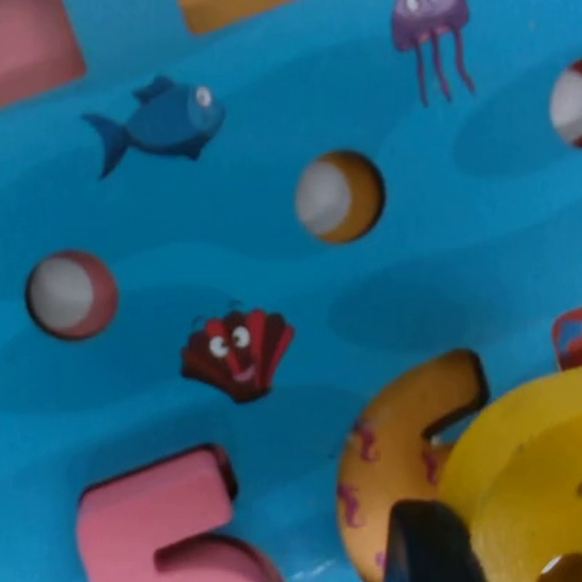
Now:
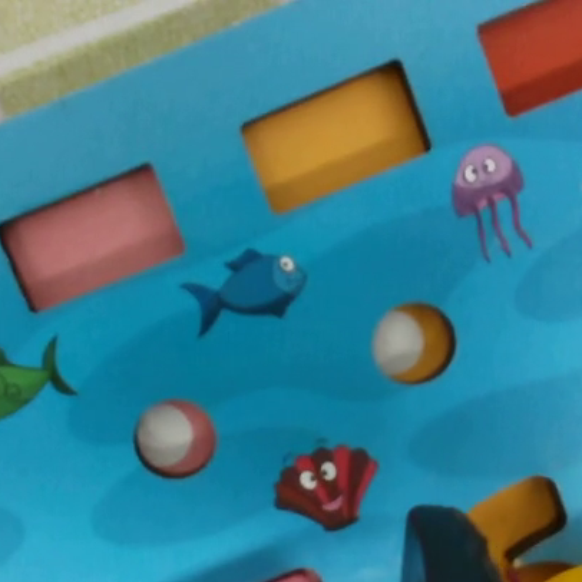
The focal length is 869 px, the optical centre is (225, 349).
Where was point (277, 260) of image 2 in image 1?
[192, 91]
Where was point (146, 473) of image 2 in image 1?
[38, 334]
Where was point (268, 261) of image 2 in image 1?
[183, 92]
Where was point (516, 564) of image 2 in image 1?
[434, 442]
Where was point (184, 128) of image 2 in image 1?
out of view
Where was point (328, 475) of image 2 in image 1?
[241, 341]
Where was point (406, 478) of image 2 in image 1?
[325, 347]
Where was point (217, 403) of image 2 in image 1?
[119, 256]
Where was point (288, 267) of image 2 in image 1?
[205, 101]
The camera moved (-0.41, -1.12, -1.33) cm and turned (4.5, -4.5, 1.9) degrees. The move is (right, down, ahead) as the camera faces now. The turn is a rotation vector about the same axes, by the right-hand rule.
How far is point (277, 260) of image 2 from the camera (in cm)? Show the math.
Same point in image 1: (192, 91)
Lens distortion: small
Without the rotation = (192, 91) rotated by (-4.5, 4.5, -1.9) degrees = (253, 164)
Parallax in y = 164 - 260 = -96 px
Pixels from centre = 164 - 349 = -185 px
Depth = (focal length * move down - pixels from centre * move ahead) / parallax = (869 * (-1.12) - (-185) * (-1.33)) / (-96) = (-973.28 - 246.05) / (-96) = -1219.33 / (-96) = 12.7 cm
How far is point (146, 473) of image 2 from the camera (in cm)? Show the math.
Same point in image 1: (38, 334)
Lens distortion: small
Without the rotation = (38, 334) rotated by (-4.5, 4.5, -1.9) degrees = (109, 407)
Parallax in y = 407 - 473 = -66 px
Pixels from centre = 407 - 349 = 58 px
Depth = (focal length * move down - pixels from centre * move ahead) / parallax = (869 * (-1.12) - 58 * (-1.33)) / (-66) = (-973.28 - (-77.14)) / (-66) = -896.14 / (-66) = 13.6 cm
